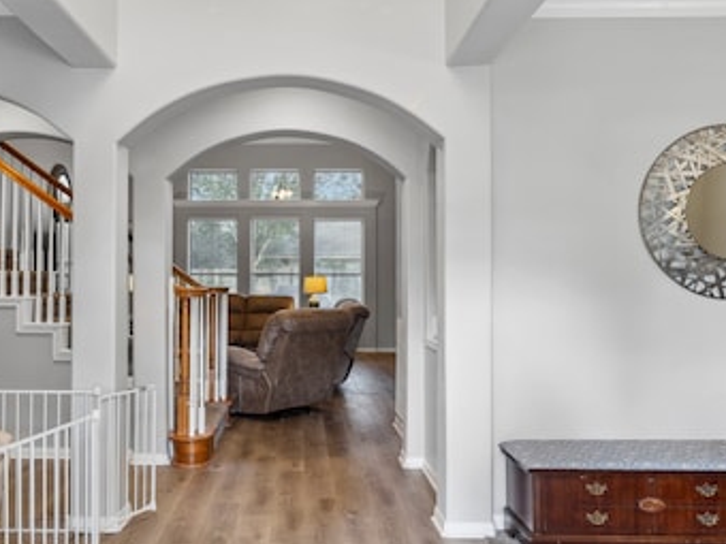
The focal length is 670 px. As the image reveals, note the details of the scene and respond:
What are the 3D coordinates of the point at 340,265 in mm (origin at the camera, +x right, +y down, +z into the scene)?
(-418, -101, 11434)

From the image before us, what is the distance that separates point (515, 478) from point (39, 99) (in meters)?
2.98

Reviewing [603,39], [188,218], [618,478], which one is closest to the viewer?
[618,478]

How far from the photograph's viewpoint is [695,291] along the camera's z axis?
3.55m

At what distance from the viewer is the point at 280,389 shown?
6.03 meters

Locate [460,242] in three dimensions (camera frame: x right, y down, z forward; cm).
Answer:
(47, -14, 339)

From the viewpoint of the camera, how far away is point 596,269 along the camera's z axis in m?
3.53

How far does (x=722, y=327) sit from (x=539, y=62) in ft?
5.31

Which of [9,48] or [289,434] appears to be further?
[289,434]

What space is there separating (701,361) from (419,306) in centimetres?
184

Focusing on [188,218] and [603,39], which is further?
[188,218]

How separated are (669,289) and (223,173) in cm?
893

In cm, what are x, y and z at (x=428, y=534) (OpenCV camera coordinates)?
(31, 129, 329)

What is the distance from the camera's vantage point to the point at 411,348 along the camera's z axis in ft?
15.8

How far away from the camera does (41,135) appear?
456 centimetres

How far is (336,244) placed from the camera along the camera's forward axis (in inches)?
451

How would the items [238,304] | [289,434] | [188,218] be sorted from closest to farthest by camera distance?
[289,434] < [238,304] < [188,218]

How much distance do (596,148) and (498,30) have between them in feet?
3.00

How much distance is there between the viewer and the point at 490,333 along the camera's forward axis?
339 cm

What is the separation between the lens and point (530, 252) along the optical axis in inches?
138

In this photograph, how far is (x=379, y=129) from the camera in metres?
4.75

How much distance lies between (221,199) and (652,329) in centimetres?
876

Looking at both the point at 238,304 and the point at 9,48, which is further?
the point at 238,304
